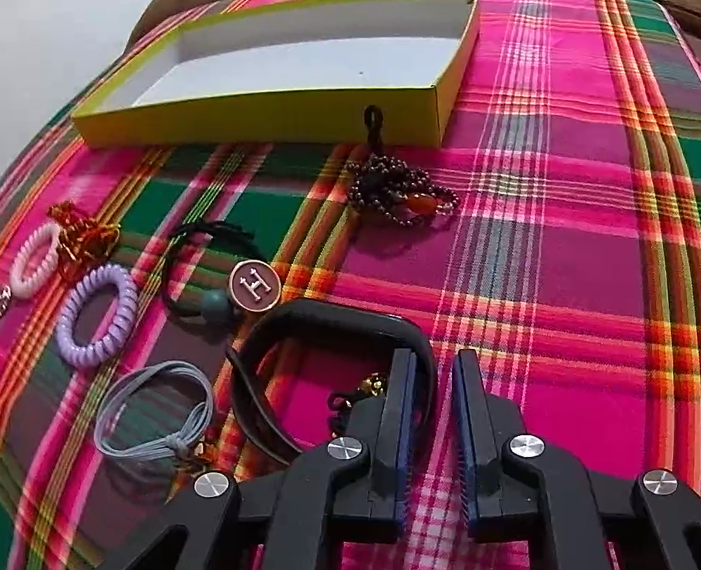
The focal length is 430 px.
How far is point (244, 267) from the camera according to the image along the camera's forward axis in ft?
0.517

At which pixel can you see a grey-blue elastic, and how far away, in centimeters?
[154, 416], 14.4 centimeters

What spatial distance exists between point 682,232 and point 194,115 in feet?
0.812

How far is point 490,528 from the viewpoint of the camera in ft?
0.215

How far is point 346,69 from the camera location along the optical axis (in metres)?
0.252

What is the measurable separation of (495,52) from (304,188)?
0.514 feet

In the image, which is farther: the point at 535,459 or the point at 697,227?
the point at 697,227

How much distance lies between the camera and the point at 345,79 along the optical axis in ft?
0.796

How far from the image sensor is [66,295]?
0.195 meters

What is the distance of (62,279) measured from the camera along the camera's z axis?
20.4cm

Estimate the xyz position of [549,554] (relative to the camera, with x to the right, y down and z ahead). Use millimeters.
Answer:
(27, 41, 50)

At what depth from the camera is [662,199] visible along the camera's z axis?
0.471 feet

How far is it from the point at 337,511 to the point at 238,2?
0.542 meters

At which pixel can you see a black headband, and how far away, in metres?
[329,325], 0.134 metres

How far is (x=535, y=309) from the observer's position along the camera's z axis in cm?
13.4

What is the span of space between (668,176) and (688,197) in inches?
0.57

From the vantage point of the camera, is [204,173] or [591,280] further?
[204,173]

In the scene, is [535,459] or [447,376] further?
[447,376]

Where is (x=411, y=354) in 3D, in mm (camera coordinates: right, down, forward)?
(16, 19, 113)
